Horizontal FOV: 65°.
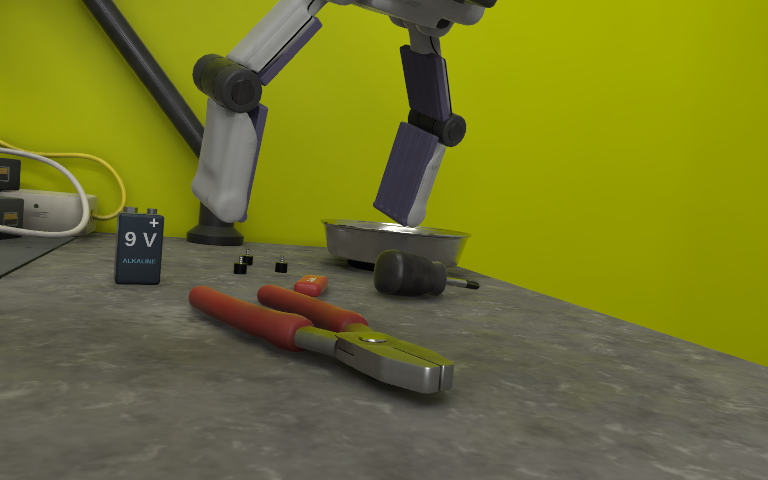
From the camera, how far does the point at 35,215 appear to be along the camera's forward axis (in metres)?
0.574

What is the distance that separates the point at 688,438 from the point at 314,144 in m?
0.610

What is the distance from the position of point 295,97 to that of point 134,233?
0.404m

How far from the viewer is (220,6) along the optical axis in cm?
69.9

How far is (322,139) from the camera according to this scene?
0.751 metres

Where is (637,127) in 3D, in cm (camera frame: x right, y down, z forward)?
(37.9, -16.8, 89.4)

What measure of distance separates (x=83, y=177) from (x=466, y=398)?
598mm

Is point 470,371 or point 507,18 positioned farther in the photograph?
point 507,18

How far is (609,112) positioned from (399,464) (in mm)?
826

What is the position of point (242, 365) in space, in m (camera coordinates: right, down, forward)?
(-0.055, 0.049, 0.232)

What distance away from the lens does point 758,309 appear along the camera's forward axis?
1.004 m

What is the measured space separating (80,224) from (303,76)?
0.320m

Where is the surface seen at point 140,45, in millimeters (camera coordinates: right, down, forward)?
(-261, -208, 641)

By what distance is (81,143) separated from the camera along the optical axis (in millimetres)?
668

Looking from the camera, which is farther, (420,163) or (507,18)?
(507,18)

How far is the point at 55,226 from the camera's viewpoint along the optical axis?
0.581 meters

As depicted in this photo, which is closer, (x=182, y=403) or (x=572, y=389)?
(x=182, y=403)

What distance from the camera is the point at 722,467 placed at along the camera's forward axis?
177mm

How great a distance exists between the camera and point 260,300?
345 mm

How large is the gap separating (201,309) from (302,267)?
0.772 feet

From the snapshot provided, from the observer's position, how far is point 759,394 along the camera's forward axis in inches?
10.29

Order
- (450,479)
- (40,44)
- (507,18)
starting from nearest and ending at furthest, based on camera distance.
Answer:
(450,479) < (40,44) < (507,18)

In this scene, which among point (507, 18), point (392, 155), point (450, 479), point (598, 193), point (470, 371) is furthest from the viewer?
point (598, 193)
